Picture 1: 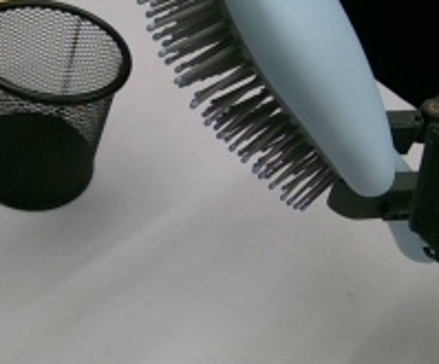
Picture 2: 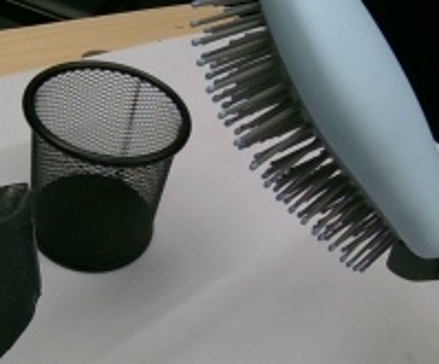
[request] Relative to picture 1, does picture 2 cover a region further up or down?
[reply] up
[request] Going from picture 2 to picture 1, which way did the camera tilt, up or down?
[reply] down
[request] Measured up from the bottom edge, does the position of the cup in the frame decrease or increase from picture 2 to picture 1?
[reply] increase
